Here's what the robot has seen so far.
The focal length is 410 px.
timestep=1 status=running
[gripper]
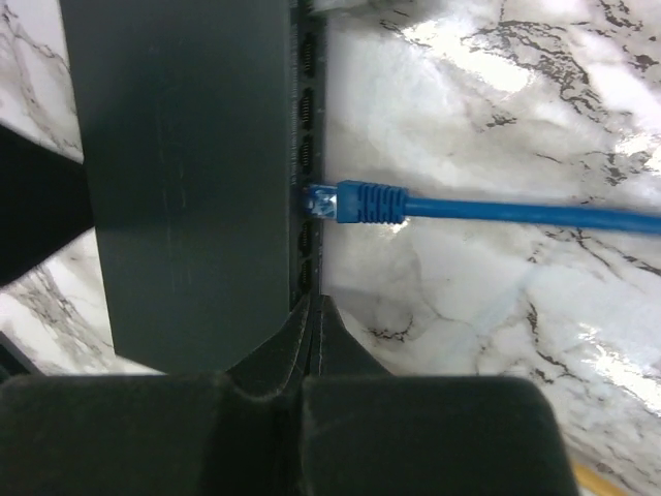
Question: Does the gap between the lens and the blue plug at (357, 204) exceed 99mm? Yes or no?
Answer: Yes.

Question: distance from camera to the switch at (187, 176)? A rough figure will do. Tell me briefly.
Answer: Depth: 142mm.

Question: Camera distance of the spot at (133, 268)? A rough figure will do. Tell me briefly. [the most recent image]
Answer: Depth: 168mm.

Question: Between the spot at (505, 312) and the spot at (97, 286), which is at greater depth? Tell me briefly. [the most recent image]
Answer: The spot at (97, 286) is further.

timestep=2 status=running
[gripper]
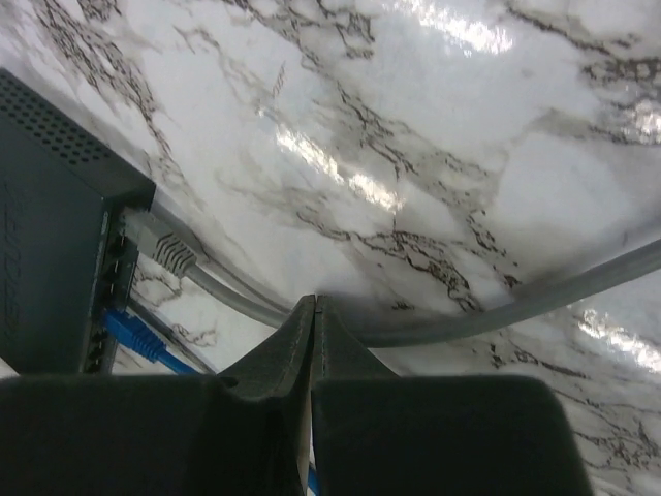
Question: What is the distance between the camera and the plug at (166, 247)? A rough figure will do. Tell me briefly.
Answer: Close to 160mm.

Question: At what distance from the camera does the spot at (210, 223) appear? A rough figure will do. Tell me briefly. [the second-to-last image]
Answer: That's 144mm.

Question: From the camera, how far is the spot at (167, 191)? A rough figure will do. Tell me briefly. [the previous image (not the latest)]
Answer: I'd estimate 147mm.

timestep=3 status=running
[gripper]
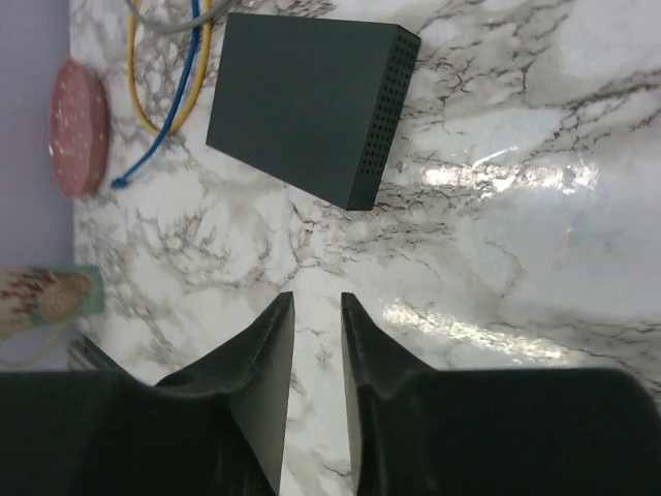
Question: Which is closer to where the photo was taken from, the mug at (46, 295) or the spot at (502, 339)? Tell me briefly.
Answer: Should be the spot at (502, 339).

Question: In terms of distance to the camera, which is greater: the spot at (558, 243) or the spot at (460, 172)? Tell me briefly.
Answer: Looks like the spot at (460, 172).

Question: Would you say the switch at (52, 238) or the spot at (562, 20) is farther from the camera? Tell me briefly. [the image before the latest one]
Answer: It's the switch at (52, 238).

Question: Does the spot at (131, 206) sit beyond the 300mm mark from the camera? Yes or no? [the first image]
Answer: No.

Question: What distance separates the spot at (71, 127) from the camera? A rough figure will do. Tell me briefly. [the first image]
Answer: It's about 201mm away.

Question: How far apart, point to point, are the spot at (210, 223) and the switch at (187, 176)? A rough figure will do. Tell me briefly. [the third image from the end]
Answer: The distance is about 18mm.

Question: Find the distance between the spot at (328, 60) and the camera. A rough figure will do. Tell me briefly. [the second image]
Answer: It's 120mm away.

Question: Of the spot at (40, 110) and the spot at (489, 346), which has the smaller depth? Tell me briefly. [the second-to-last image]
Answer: Pretty sure it's the spot at (489, 346).

